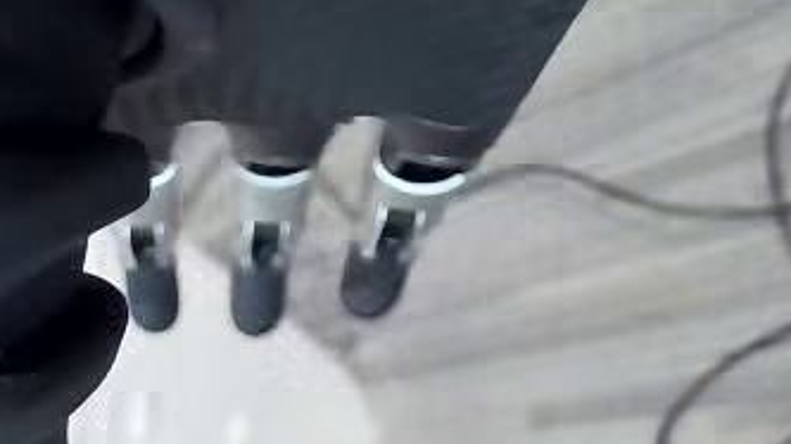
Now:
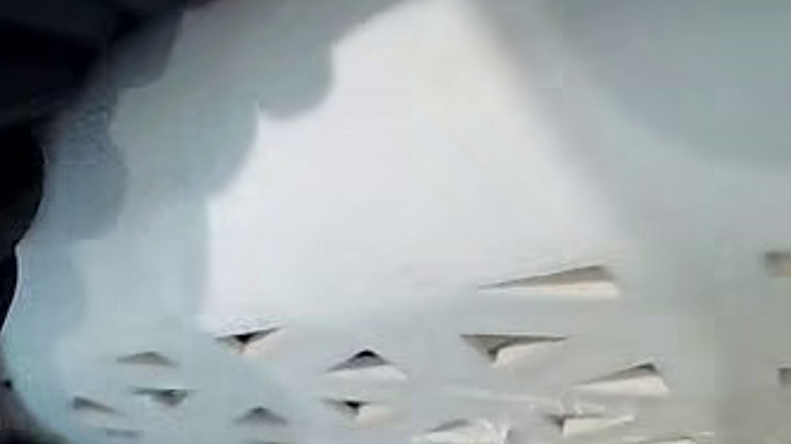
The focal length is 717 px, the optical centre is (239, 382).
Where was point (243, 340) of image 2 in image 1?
out of view
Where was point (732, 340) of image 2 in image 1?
out of view
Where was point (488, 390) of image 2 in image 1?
out of view
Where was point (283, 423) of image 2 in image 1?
out of view
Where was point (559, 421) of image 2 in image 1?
out of view
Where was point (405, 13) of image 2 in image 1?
out of view
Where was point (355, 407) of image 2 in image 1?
out of view
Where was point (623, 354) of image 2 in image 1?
out of view
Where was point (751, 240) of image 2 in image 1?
out of view
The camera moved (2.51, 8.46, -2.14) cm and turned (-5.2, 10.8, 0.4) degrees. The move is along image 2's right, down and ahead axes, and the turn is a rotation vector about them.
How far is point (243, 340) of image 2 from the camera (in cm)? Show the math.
Same point in image 1: out of view, so can't triangulate
Estimated depth ≈ 8.4 cm
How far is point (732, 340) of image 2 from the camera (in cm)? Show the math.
Same point in image 1: out of view, so can't triangulate
Estimated depth ≈ 7.6 cm
